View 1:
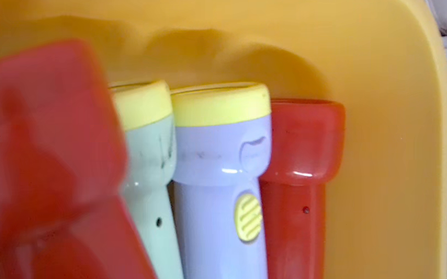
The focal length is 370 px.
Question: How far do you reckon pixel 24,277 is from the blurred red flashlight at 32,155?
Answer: 26mm

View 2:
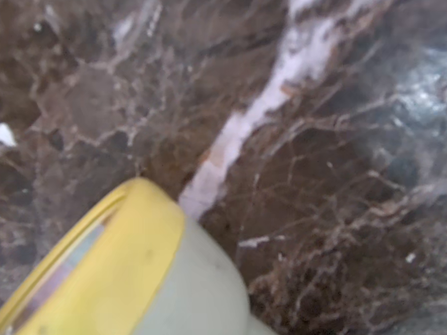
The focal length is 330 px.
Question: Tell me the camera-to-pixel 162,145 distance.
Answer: 85mm

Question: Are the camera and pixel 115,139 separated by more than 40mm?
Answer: Yes

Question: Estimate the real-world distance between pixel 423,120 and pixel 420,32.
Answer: 18mm

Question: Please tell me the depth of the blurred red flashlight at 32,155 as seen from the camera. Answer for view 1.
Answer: 66mm

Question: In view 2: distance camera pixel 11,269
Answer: 108mm

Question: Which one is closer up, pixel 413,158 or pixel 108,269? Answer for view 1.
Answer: Pixel 108,269

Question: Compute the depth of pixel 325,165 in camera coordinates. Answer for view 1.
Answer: 174mm

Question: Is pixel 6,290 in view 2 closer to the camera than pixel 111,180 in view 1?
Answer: No

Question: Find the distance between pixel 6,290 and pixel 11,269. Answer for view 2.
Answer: 9mm

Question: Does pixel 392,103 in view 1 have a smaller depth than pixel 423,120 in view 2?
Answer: No

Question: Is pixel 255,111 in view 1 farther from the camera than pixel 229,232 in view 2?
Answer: Yes

